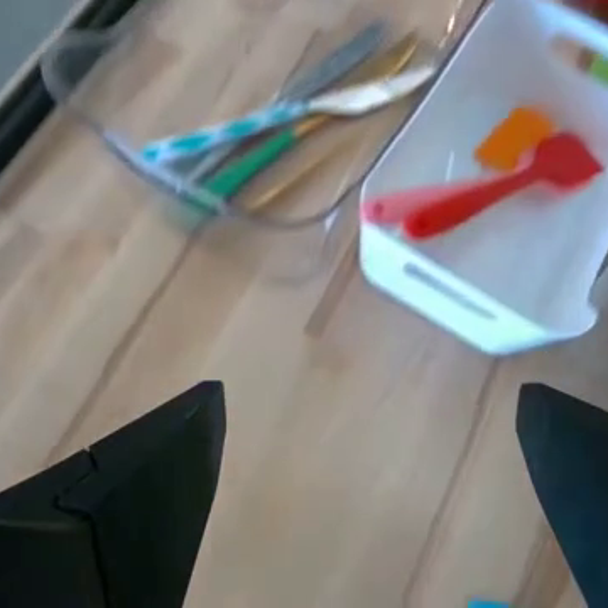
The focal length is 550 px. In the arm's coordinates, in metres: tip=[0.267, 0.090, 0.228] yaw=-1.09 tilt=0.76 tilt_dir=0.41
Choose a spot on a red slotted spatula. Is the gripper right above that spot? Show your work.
Red slotted spatula: pixel (564, 166)
Where the gripper would land: (318, 495)
Offset right in the image ~ 0.162 m
Offset up in the image ~ 0.207 m
Image right, in the arm's axes = (cos(yaw), sin(yaw)) = (cos(-1.09), sin(-1.09)) = (0.462, -0.887)
Image up, in the arm's axes = (-sin(yaw), cos(yaw)) = (0.887, 0.462)
Move = offset right * image right + offset up * image up = 0.162 * (0.462, -0.887) + 0.207 * (0.887, 0.462) = (0.258, -0.048) m
Target = tip + move = (0.267, 0.090) + (0.258, -0.048) = (0.525, 0.042) m
Distance to move = sqrt(0.258**2 + (-0.048)**2) = 0.262 m
Lined up (within 0.02 m)? 0.262 >= 0.02, so no
